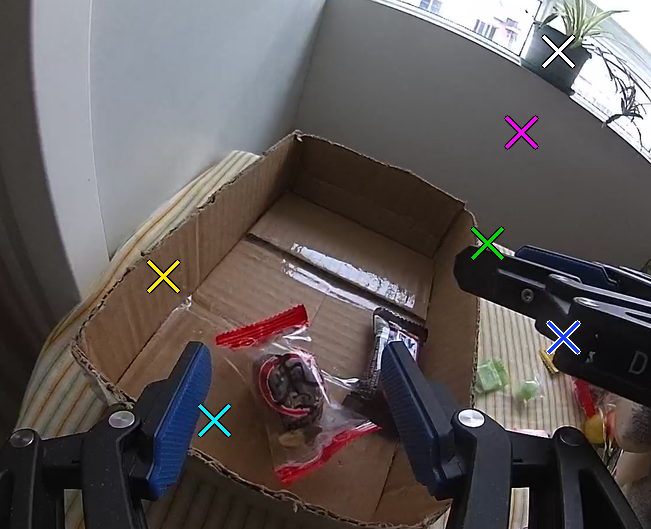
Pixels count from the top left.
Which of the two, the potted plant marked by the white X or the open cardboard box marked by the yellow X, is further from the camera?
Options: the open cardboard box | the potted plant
the potted plant
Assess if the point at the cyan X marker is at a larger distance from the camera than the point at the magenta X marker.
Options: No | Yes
No
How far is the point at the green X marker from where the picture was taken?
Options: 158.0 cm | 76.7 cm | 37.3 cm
37.3 cm
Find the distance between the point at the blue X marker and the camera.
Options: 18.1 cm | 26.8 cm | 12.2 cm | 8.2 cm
8.2 cm
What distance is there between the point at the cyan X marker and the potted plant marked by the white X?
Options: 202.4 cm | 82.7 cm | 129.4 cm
82.7 cm
